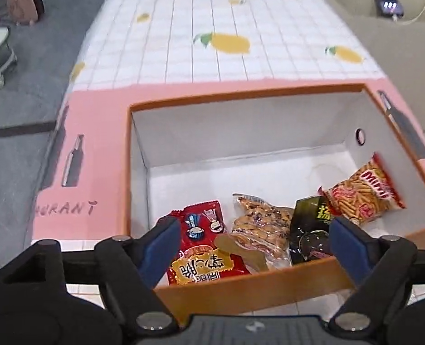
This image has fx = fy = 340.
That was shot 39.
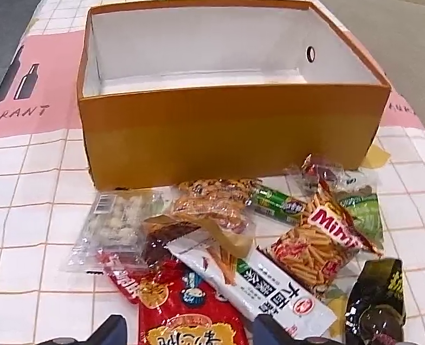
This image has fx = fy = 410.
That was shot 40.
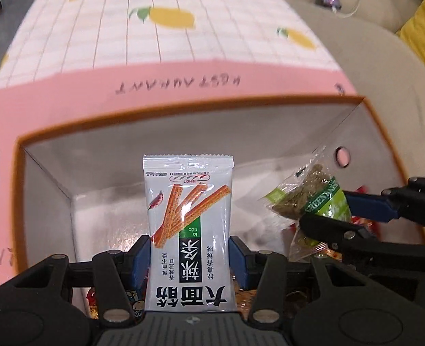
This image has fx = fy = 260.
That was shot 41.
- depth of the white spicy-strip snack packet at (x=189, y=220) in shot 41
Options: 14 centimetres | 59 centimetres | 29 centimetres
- 14 centimetres
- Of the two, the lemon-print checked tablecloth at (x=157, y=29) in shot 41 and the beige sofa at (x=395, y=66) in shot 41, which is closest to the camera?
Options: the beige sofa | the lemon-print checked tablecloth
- the lemon-print checked tablecloth
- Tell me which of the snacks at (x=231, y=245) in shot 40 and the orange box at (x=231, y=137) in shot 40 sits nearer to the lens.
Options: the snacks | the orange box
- the snacks
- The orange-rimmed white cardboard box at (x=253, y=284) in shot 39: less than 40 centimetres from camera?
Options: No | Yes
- Yes
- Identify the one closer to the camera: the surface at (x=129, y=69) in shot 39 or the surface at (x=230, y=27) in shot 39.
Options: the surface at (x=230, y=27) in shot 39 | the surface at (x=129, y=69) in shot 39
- the surface at (x=129, y=69) in shot 39
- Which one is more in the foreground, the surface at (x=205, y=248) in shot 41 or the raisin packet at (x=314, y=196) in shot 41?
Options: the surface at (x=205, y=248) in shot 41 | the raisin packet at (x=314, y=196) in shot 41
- the surface at (x=205, y=248) in shot 41
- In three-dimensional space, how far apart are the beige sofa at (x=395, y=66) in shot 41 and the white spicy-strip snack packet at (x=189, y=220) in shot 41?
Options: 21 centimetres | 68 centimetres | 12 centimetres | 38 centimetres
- 68 centimetres
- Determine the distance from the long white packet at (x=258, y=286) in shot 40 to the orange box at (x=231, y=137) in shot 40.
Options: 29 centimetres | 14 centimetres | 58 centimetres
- 14 centimetres
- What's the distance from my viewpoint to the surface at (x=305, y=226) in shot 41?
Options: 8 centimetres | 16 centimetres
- 16 centimetres
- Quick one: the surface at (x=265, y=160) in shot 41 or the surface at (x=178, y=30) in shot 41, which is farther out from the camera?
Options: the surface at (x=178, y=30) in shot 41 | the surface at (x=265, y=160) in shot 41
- the surface at (x=178, y=30) in shot 41
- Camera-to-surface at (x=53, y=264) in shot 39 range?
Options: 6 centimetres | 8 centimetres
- 8 centimetres
